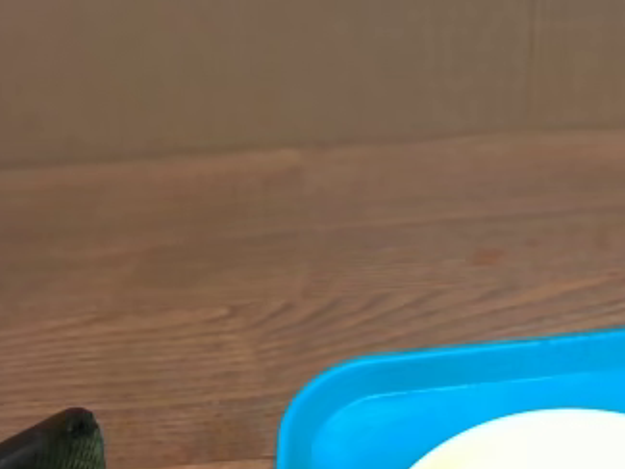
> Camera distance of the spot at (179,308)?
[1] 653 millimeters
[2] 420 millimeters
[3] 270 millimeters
2
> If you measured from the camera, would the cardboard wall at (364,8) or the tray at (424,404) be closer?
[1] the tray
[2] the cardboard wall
1
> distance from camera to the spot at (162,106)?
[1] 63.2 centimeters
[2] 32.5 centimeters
1
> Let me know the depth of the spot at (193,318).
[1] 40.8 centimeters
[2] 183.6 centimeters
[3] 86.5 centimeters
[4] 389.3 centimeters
1
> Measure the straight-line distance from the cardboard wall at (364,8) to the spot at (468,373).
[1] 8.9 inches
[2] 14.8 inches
2
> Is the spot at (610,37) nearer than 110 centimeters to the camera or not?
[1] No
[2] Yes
2
